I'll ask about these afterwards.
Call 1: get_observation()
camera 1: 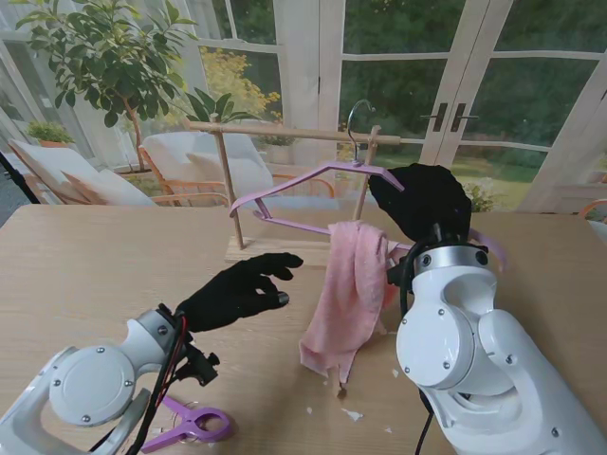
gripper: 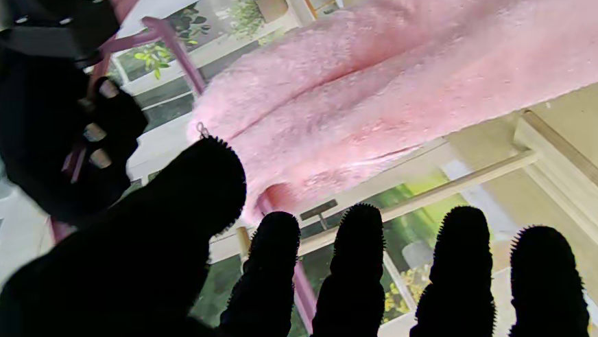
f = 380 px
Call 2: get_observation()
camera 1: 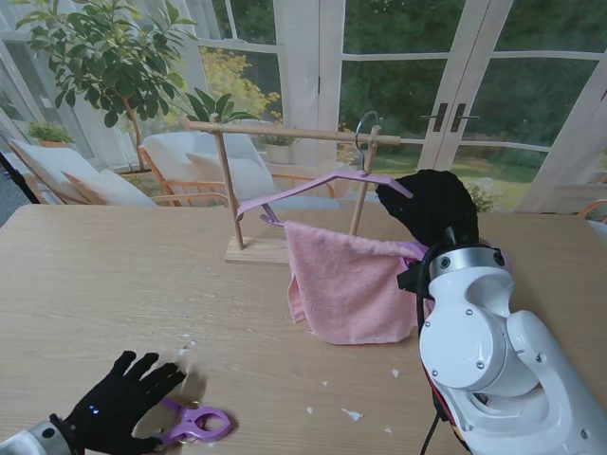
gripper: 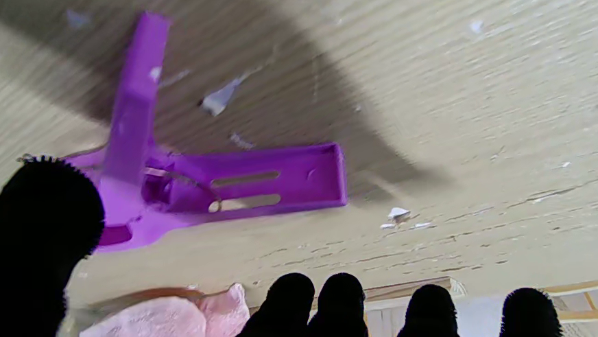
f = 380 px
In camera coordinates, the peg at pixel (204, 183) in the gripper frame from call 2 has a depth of sixteen centimetres.
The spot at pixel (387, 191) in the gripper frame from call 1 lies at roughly seventy-two centimetres from the camera.
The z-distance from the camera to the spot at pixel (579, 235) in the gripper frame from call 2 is thirty centimetres.
